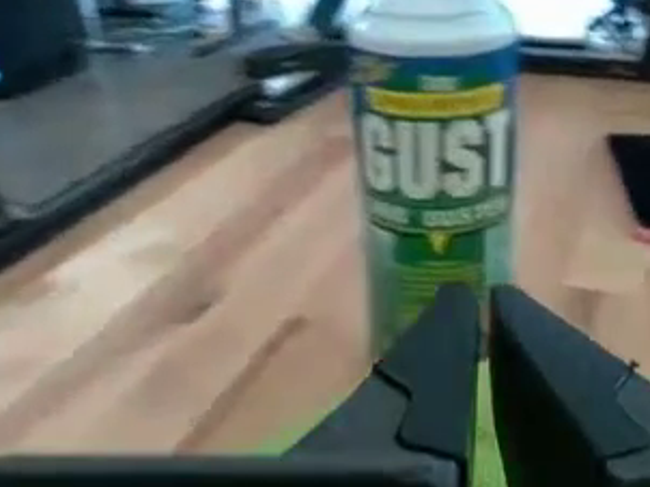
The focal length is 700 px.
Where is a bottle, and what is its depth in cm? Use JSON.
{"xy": [433, 35], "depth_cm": 24.1}
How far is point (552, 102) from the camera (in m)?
0.62
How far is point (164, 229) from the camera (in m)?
0.45
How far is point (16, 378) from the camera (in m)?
0.33
